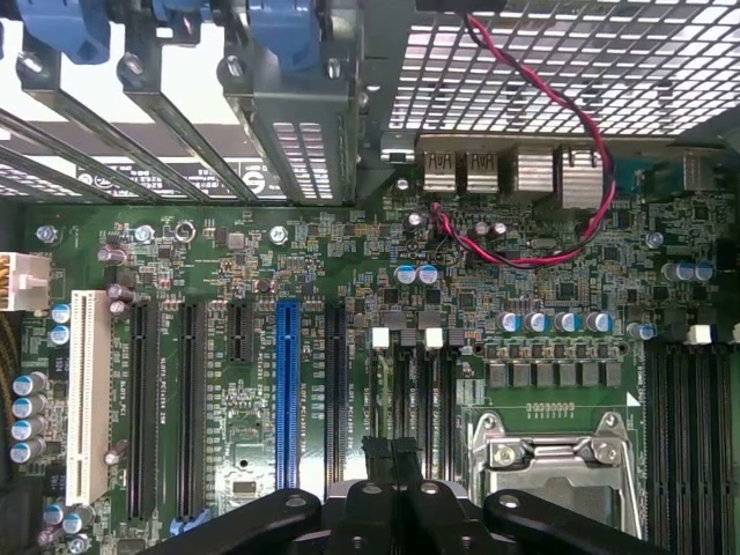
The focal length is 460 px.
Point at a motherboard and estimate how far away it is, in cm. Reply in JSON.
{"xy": [248, 340], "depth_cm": 19.6}
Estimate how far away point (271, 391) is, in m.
0.198
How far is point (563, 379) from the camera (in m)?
0.198
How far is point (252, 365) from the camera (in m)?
0.198
